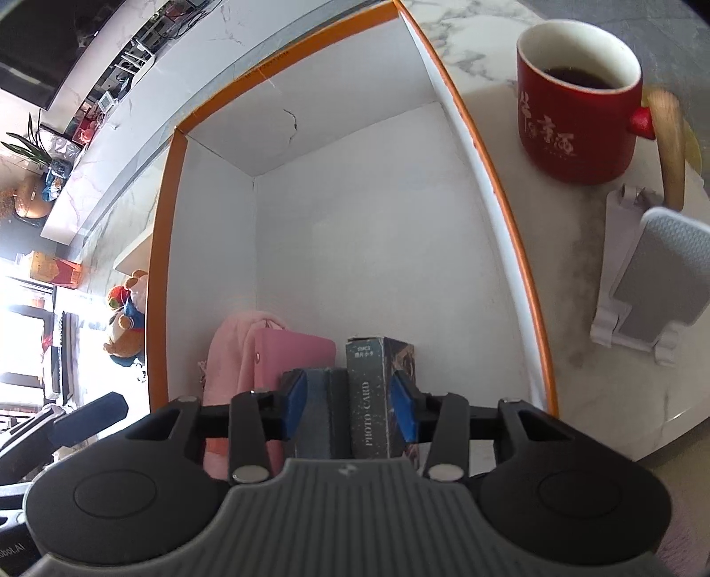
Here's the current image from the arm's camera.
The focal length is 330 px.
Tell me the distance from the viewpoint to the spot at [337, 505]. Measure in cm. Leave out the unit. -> 4.8
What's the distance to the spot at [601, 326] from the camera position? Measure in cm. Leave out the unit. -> 15.6
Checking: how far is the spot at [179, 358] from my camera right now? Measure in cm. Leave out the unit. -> 20.5
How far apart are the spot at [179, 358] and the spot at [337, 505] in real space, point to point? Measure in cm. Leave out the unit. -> 19.5
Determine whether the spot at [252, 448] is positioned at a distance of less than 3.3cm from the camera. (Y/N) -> N
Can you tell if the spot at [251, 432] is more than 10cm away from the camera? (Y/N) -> N
